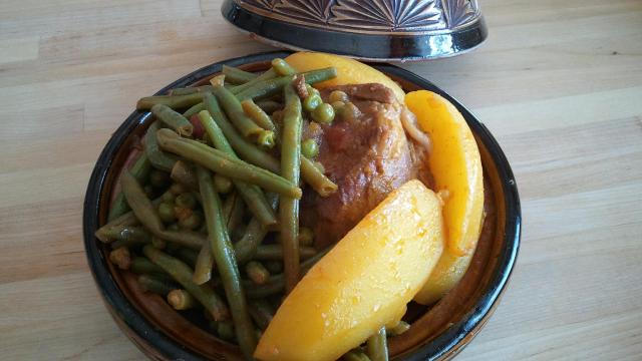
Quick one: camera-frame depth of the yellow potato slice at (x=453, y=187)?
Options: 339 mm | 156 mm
339 mm
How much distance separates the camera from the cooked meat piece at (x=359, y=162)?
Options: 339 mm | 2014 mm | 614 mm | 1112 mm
339 mm
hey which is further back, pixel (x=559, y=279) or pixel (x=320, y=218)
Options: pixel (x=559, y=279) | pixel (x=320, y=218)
pixel (x=559, y=279)
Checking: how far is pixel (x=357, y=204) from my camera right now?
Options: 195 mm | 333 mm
333 mm
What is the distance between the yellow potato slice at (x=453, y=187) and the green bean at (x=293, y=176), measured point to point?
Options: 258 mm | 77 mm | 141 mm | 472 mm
77 mm
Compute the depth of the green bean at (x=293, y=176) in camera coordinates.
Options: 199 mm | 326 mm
326 mm
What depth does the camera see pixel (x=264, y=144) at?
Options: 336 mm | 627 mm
336 mm
